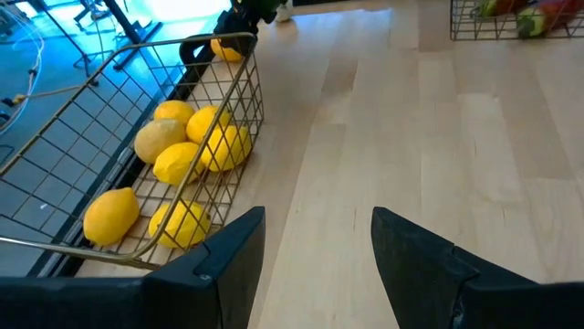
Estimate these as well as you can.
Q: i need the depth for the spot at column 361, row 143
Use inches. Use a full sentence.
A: The distance between the lens and the spot at column 361, row 143 is 14.7 in.
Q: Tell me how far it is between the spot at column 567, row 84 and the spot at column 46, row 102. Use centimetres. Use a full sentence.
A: The Euclidean distance from the spot at column 567, row 84 to the spot at column 46, row 102 measures 319.2 cm.
